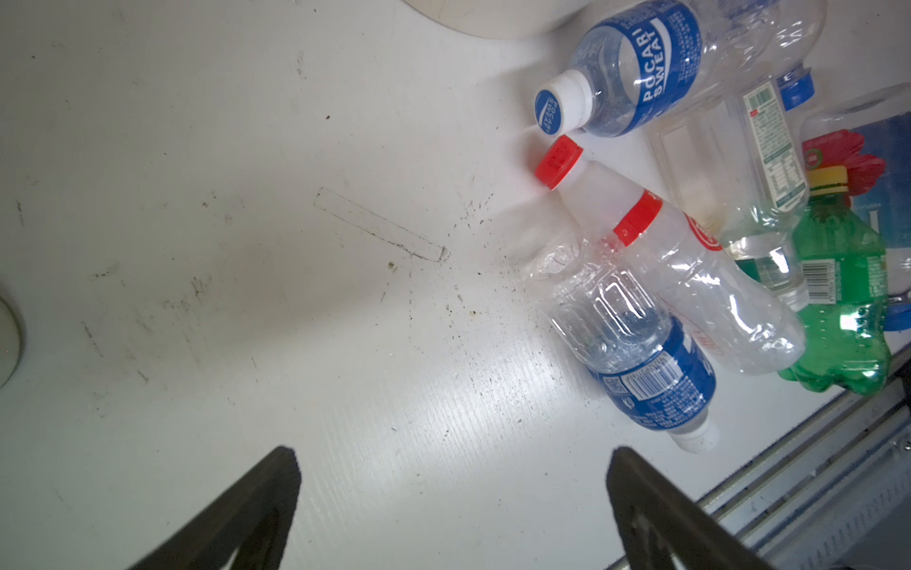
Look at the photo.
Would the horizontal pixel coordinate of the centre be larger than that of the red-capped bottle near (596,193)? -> No
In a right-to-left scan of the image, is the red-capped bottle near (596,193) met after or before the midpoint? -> Before
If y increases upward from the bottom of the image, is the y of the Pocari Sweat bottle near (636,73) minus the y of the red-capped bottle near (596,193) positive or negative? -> Positive
